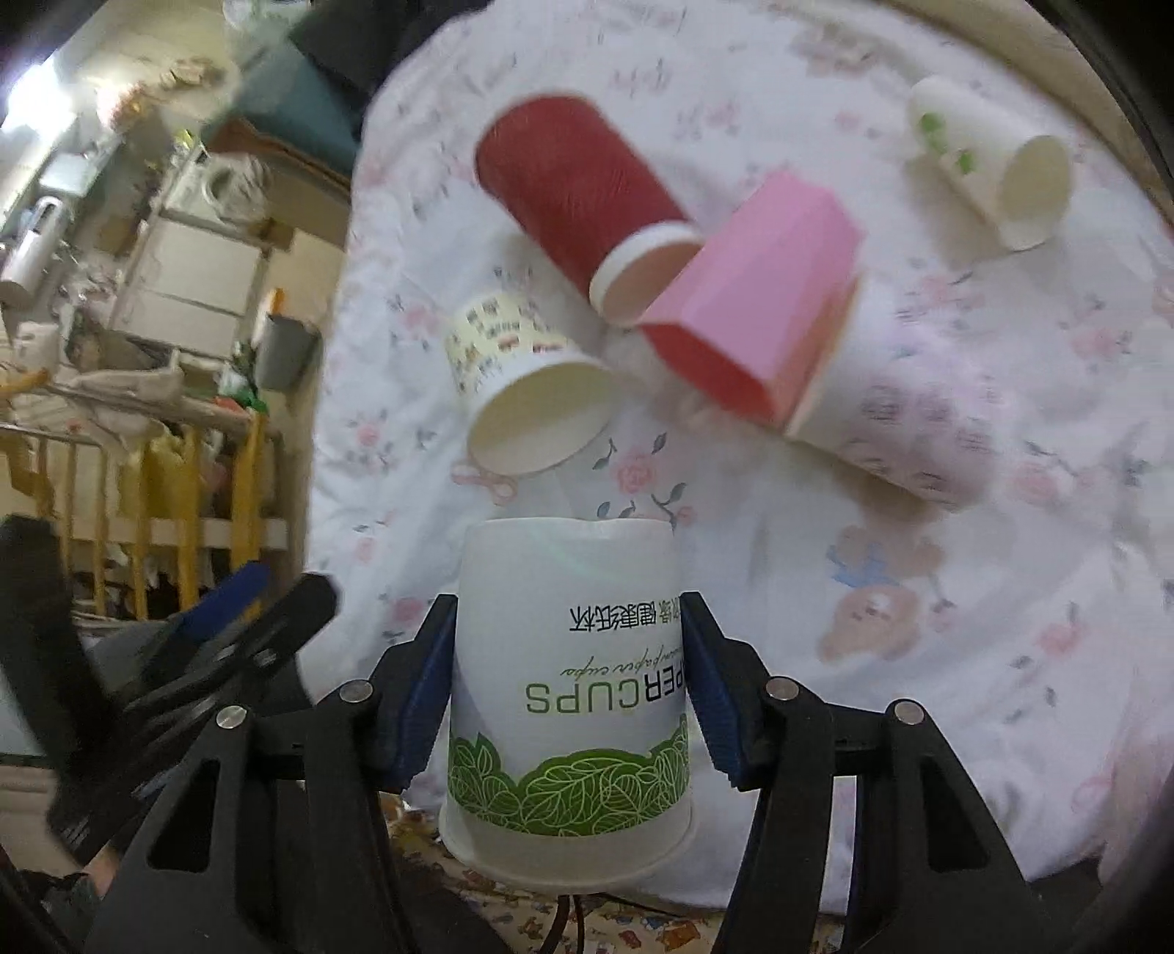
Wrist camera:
Query: Okay, and how long is the small cup at (x=536, y=398) in mm?
Result: roughly 85 mm
